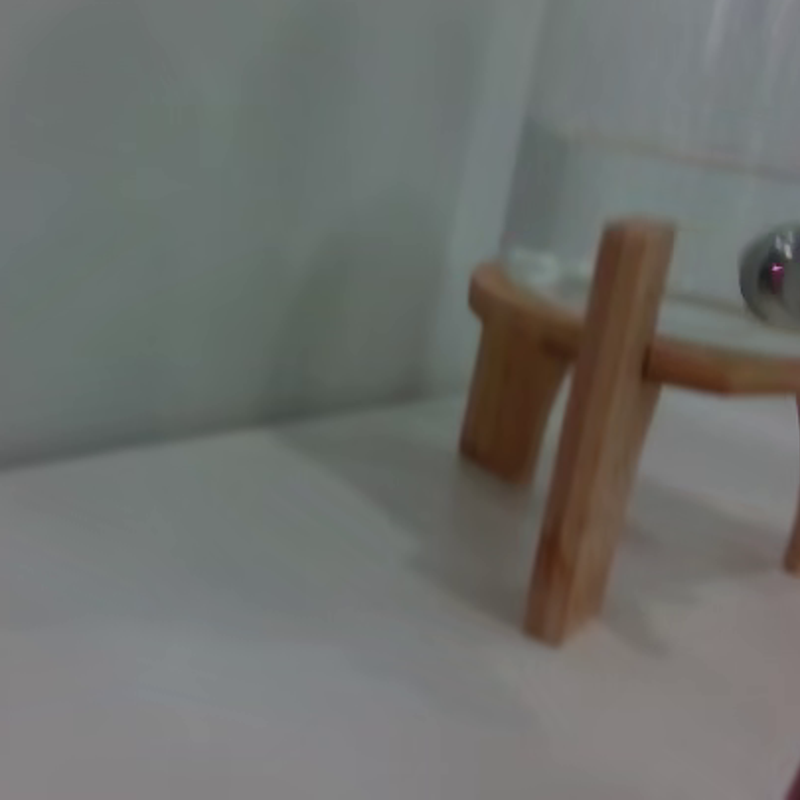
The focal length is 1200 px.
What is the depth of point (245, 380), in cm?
55.3
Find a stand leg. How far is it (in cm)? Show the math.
Position in the image: (611, 396)
Edge pixels: (562, 641), (649, 222)
Size in the image = √((649 - 562)² + (641 - 222)²) = 428 px
Actual size ≈ 14.1 cm
Depth = focal length · actual size / size in the image = 1200 · 14.1 / 428 = 39.5 cm
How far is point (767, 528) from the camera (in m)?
0.53
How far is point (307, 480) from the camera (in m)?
0.51
